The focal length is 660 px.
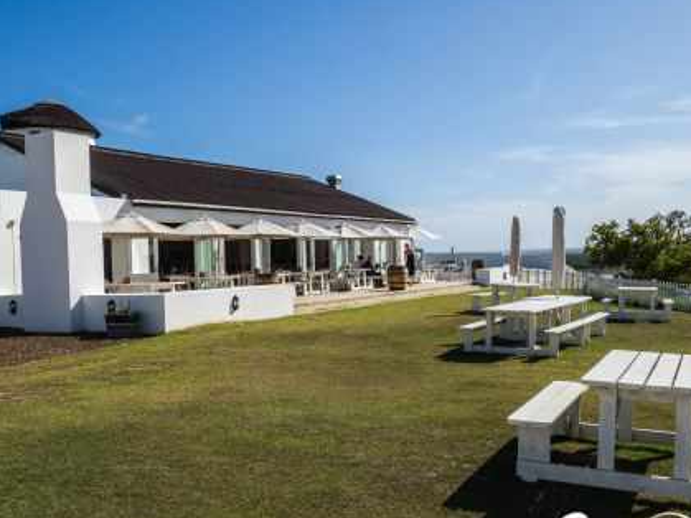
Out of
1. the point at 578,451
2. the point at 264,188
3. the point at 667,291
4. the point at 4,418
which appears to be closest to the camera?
the point at 578,451

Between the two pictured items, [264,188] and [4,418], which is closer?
[4,418]

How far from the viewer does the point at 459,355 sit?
1003 cm

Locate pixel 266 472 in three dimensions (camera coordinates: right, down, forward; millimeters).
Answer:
(-576, 1553, 4743)

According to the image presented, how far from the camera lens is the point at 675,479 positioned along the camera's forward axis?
417 cm

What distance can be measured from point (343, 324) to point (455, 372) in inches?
239

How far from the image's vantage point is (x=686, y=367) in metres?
4.82

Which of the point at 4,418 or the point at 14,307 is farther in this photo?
the point at 14,307

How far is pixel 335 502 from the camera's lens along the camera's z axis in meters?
4.17

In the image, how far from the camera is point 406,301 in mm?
20680

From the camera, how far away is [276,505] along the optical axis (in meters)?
4.13

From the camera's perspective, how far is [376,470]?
15.5 ft

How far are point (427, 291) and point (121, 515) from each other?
21216 mm

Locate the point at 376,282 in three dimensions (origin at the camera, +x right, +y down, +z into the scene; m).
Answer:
(1.21, 0.93, 25.43)

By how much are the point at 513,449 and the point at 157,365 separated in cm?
625

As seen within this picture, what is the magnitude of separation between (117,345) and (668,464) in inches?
396

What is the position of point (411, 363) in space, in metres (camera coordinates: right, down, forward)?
(0.94, 1.50, 9.38)

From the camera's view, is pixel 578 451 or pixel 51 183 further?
pixel 51 183

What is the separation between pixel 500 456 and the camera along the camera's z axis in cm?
503

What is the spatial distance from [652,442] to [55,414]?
5632 millimetres

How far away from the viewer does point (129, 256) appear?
19.1 m

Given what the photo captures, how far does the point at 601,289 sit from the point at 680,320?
614cm

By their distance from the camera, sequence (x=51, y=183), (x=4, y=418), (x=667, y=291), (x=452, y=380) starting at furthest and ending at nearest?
(x=667, y=291)
(x=51, y=183)
(x=452, y=380)
(x=4, y=418)
